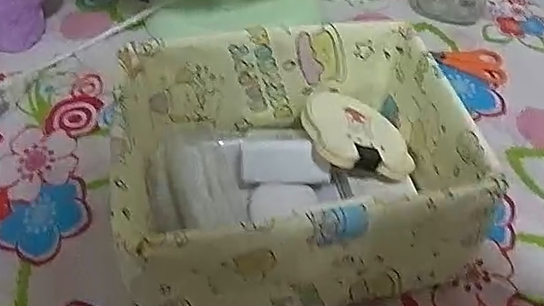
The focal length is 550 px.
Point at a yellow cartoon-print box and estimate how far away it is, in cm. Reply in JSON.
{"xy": [349, 251], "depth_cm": 26.7}
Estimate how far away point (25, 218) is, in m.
0.33
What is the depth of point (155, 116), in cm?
35.4
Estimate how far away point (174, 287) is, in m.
0.25
